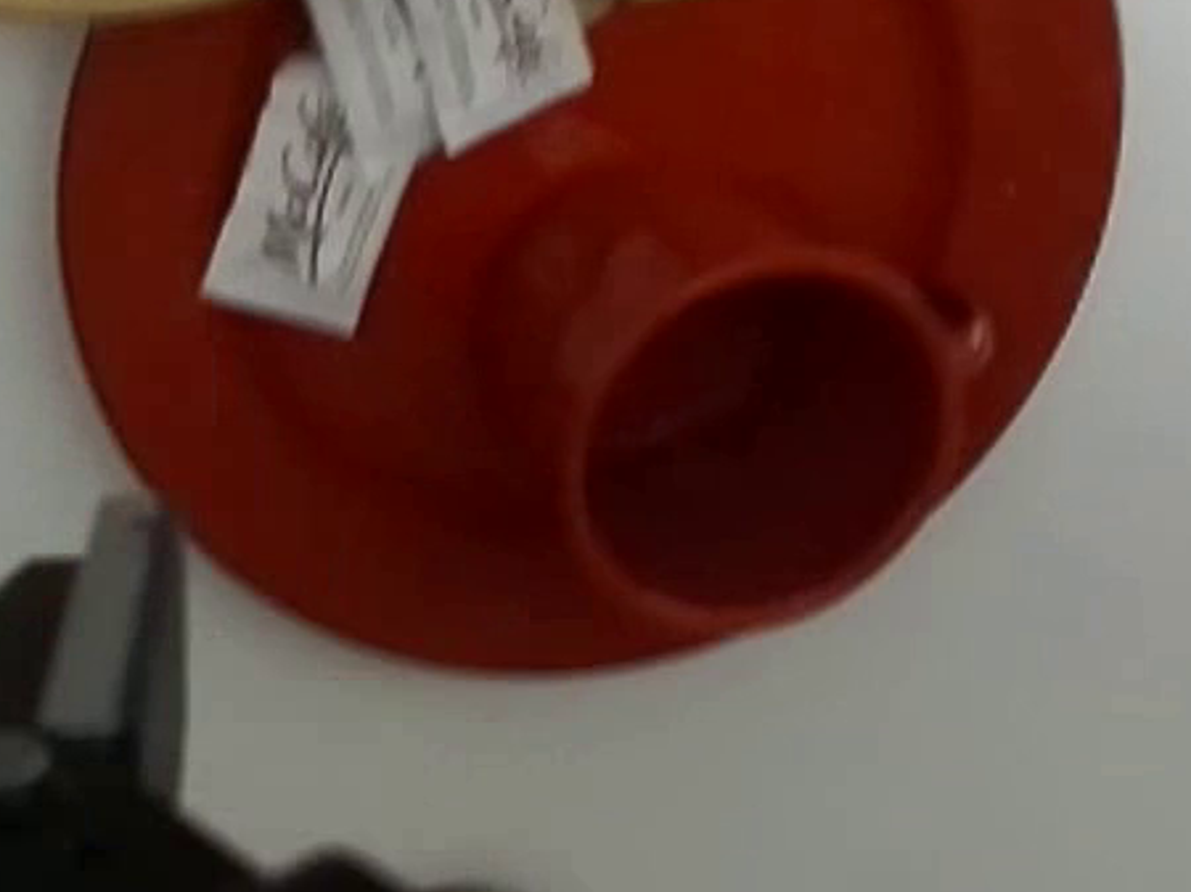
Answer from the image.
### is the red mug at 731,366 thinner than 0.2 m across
Yes

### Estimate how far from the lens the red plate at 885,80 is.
~48.0 cm

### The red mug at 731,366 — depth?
~47.7 cm

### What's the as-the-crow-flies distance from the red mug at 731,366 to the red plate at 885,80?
~8.0 cm

